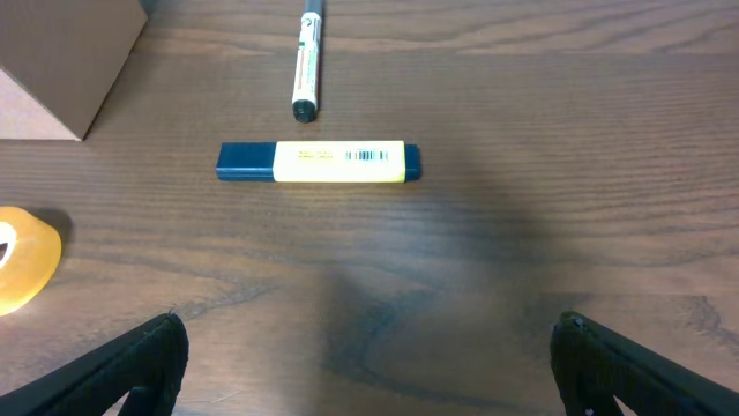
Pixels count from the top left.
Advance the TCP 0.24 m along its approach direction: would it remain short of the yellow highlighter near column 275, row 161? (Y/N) N.
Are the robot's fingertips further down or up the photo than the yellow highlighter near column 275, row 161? Down.
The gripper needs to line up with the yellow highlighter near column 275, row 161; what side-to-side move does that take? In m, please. 0.053 left
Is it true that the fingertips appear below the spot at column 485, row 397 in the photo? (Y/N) N.
